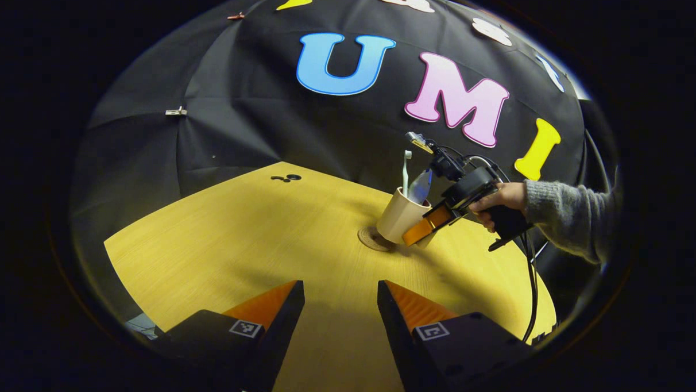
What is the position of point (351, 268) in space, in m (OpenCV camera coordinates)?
(0.006, 0.140, 0.294)

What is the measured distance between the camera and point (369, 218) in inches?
19.06

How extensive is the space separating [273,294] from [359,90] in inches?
24.34

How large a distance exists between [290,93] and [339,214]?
50.7 cm

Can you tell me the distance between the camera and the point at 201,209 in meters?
0.31

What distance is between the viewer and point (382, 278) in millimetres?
284

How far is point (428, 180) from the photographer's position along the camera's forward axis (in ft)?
1.07

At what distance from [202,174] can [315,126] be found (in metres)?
0.52

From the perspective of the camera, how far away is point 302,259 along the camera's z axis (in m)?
0.28

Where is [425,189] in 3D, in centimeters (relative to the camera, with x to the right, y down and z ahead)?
(14.8, -1.4, 33.1)

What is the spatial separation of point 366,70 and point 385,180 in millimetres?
460

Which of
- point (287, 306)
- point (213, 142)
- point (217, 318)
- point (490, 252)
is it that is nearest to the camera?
point (217, 318)

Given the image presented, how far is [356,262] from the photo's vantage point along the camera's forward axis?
1.022 ft

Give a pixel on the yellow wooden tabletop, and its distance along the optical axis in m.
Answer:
(236,244), 0.264 m

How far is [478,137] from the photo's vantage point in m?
0.49

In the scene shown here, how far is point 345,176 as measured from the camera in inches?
28.57

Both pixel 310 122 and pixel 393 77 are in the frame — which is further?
pixel 310 122

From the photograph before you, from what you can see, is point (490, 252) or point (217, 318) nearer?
point (217, 318)
